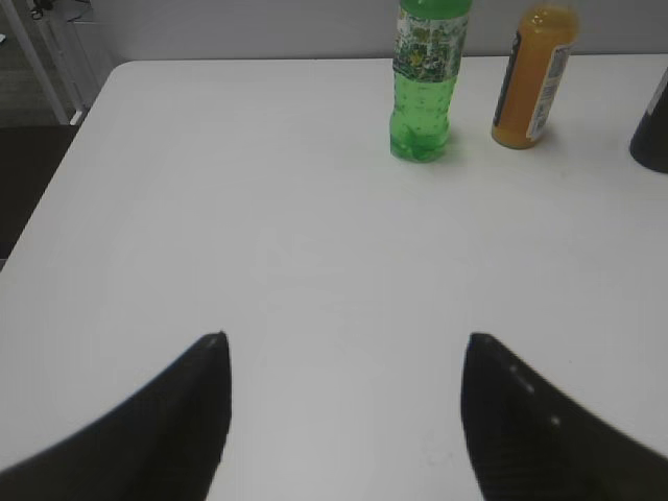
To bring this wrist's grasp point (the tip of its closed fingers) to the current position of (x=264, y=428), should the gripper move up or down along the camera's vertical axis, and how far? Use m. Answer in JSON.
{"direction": "down", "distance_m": 0.100}

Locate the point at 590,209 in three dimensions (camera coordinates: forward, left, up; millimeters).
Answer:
(491, -241, 25)

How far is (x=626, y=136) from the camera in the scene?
0.57 meters

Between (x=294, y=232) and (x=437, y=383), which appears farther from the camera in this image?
(x=294, y=232)

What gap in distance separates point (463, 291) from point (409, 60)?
0.22m

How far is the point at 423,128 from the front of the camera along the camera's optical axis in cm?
51.7

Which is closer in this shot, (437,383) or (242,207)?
(437,383)

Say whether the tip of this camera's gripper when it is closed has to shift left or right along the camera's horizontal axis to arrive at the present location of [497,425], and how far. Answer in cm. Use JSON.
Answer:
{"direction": "right", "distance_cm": 2.8}

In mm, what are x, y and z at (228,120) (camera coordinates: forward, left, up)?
(597, 127, 134)

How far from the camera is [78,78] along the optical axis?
1.62 m

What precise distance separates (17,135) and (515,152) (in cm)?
94.0

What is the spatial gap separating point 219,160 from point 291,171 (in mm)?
80

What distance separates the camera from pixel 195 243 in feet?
1.54

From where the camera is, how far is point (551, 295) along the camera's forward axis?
0.42 m

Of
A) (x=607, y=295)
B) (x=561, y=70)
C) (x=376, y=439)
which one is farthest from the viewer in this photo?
(x=561, y=70)

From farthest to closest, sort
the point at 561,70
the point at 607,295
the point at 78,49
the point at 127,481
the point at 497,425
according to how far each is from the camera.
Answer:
the point at 78,49
the point at 561,70
the point at 607,295
the point at 497,425
the point at 127,481

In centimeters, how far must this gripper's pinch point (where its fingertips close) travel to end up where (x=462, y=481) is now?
25.4

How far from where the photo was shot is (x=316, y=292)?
429 mm

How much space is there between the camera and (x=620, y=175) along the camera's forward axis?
0.52 meters

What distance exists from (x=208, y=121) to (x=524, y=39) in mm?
347

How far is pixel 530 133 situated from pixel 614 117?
0.13 m

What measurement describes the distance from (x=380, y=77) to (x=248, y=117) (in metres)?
0.18

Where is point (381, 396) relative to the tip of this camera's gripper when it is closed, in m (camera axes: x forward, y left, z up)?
(0.246, -0.030, -0.082)

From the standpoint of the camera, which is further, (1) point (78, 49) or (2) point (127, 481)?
(1) point (78, 49)

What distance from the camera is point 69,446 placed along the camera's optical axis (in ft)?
0.24

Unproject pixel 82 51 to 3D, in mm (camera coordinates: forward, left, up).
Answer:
(1552, 763, 553)

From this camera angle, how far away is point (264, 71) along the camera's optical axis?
67.0 cm
